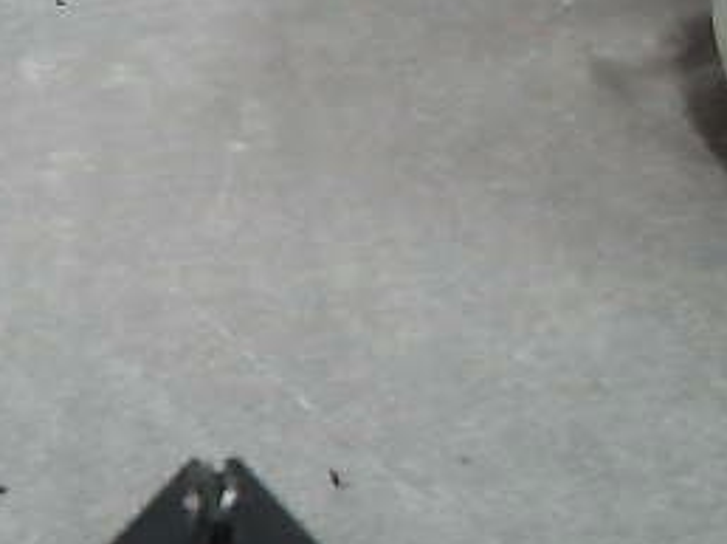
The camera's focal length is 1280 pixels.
Distance of point x=494, y=167 from the lens, in mm? Digits only.
=> 375
Distance of point x=373, y=150 from the lens, in mm? Digits only.
=> 381
Distance of point x=246, y=359 from the lens, in mm? Digits only.
=> 305
Distance of point x=703, y=29 from the lens, in mm? Digits only.
=> 443
